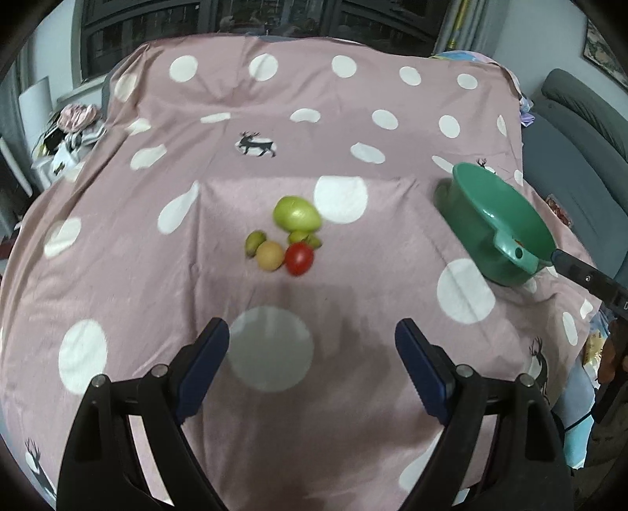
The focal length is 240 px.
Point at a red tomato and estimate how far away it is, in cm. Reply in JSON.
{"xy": [299, 258], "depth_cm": 20.7}
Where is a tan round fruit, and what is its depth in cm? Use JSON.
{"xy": [270, 256], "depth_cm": 20.6}
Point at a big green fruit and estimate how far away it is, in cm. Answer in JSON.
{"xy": [297, 212], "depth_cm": 23.3}
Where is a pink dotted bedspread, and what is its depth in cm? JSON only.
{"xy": [353, 130], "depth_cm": 45.5}
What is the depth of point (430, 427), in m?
0.121
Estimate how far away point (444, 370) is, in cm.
6.9
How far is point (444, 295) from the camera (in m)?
0.219
